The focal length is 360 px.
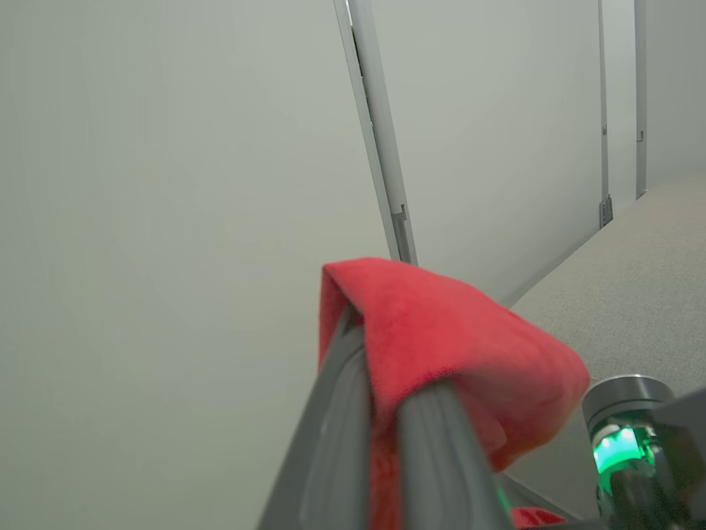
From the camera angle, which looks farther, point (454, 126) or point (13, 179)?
point (454, 126)

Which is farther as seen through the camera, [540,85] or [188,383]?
[540,85]

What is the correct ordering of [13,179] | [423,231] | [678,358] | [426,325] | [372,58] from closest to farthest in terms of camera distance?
[426,325] → [678,358] → [13,179] → [372,58] → [423,231]

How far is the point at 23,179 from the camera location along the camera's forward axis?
40.7 centimetres

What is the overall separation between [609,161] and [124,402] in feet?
5.538

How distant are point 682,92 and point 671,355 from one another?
4.070 ft

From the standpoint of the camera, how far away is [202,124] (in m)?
0.502

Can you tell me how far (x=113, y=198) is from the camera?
458mm

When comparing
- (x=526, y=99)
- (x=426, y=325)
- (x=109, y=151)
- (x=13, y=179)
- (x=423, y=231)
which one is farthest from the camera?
(x=526, y=99)

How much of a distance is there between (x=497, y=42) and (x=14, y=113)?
921 mm

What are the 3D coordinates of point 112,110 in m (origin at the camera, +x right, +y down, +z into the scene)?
(-0.284, -0.184, 0.442)

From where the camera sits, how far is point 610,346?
0.413 meters

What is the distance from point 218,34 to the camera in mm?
491

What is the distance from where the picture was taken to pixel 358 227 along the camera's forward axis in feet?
2.242

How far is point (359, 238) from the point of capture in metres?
0.687

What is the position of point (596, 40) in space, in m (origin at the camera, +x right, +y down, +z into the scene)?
(0.850, -0.789, 1.123)

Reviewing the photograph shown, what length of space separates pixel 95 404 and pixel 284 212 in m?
0.356

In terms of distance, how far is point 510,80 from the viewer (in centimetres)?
88.2

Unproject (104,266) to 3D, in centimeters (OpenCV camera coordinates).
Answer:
(-30.1, 0.1, 46.4)

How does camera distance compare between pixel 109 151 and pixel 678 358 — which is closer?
pixel 678 358

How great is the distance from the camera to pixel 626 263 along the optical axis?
553 mm

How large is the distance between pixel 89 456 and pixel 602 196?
1.667m

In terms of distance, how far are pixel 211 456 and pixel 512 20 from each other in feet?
3.751
